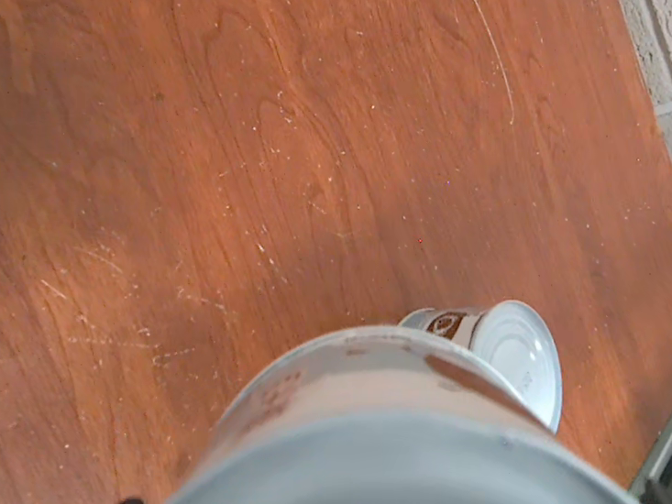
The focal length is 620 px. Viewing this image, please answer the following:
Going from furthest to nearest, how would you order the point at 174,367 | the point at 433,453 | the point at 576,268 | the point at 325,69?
1. the point at 576,268
2. the point at 325,69
3. the point at 174,367
4. the point at 433,453

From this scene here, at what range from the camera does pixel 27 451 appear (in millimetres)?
238

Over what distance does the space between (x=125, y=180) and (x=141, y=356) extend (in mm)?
68

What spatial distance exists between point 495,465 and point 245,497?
26 mm

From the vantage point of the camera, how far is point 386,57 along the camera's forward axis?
369 mm

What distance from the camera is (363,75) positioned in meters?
0.355

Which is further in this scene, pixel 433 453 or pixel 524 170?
pixel 524 170

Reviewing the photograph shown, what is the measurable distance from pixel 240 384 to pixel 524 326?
14.4cm

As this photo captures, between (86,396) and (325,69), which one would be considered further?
(325,69)

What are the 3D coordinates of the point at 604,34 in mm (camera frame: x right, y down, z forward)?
(259, -195, 552)

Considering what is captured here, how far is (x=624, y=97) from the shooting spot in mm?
557

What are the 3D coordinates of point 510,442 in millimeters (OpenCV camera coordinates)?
(19, 19, 68)

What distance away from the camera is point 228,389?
0.937 ft

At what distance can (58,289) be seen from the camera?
0.813ft

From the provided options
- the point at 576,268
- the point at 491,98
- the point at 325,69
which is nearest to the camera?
the point at 325,69

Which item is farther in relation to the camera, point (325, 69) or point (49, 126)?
point (325, 69)

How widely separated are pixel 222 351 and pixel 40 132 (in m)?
0.112

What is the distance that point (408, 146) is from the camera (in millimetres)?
371

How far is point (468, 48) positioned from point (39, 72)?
0.280 m

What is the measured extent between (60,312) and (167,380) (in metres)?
0.050

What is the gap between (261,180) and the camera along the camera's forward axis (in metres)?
0.306

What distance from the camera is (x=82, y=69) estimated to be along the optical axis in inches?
10.22

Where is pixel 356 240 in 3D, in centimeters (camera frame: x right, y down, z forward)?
(1.2, -0.7, 33.8)
